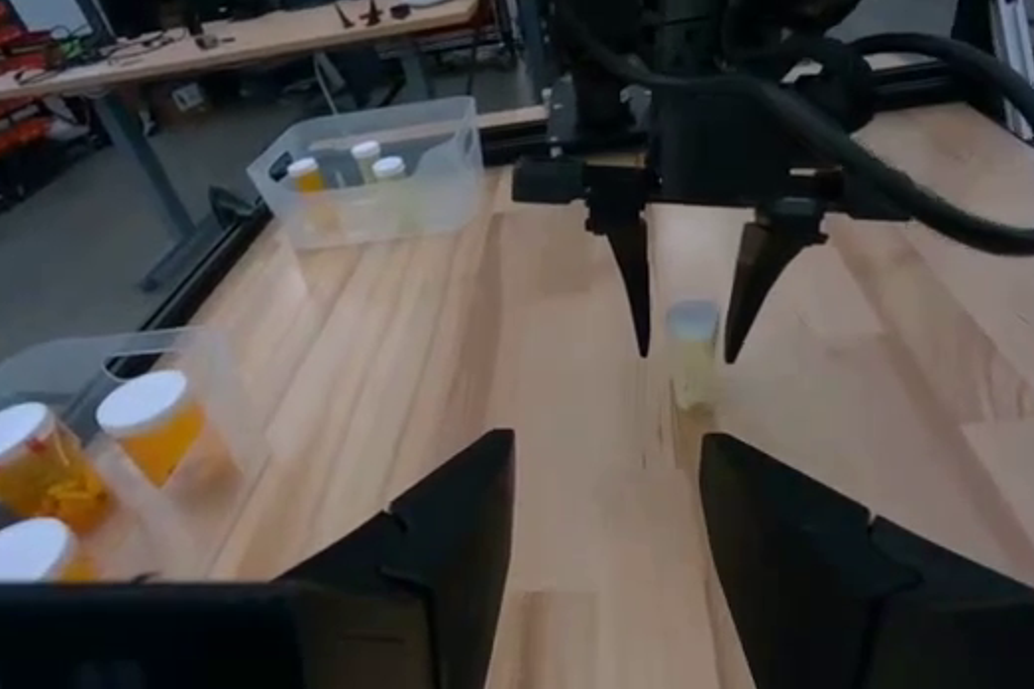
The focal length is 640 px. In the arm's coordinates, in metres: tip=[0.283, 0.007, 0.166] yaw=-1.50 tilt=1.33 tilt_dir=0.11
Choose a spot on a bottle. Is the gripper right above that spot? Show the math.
Bottle: pixel (694, 351)
Where the gripper would land: below the picture
Gap right in the picture ≈ 0.040 m
Gap up in the picture ≈ 0.207 m
Picture right, in the arm's axes = (cos(yaw), sin(yaw)) = (cos(-1.50), sin(-1.50)) = (0.071, -0.997)
Picture up, in the arm's axes = (-sin(yaw), cos(yaw)) = (0.997, 0.071)
Move = gap right × picture right + gap up × picture up = 0.040 × (0.071, -0.997) + 0.207 × (0.997, 0.071) = (0.209, -0.025) m
Goal = tip + move = (0.283, 0.007) + (0.209, -0.025) = (0.492, -0.018) m
Length of the move = √(0.209² + (-0.025)²) = 0.210 m
Lined up (within 0.02 m)? 0.210 ≥ 0.02, so no
